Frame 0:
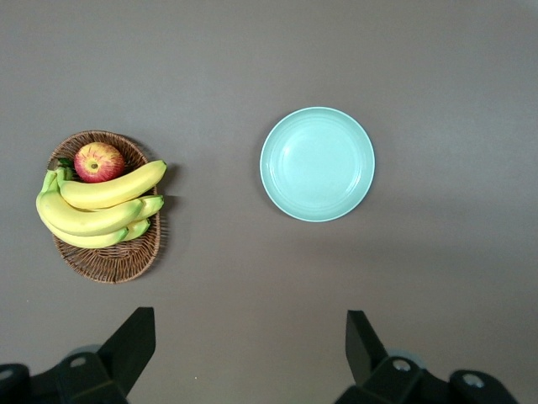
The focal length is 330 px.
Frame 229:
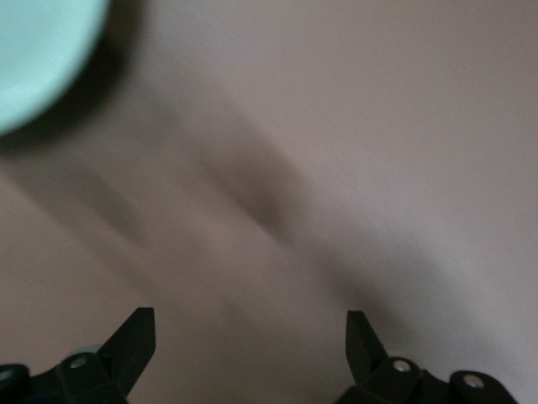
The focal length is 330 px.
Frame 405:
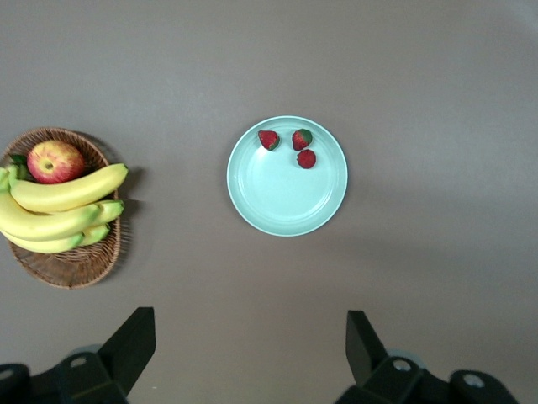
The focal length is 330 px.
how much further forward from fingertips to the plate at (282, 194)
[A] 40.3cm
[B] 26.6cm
A
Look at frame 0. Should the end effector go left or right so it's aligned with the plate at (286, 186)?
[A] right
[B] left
A
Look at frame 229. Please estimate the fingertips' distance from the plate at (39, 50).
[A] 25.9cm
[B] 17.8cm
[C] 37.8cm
B
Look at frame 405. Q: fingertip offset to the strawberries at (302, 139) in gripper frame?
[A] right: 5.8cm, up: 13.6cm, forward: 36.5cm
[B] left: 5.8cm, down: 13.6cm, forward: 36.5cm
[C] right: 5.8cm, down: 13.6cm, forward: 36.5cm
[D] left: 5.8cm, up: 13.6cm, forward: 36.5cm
A
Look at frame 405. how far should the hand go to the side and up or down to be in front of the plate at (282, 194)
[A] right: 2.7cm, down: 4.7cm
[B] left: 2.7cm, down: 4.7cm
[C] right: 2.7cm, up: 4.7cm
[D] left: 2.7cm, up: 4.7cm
C
